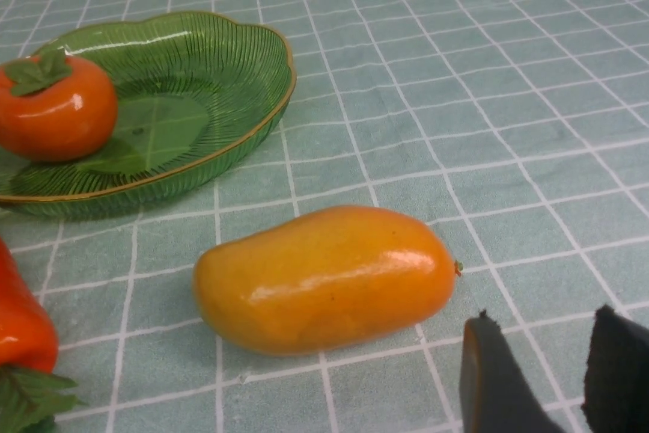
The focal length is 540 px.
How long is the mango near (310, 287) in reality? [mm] about 112mm
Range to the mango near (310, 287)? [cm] about 22.6cm
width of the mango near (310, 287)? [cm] about 6.2cm
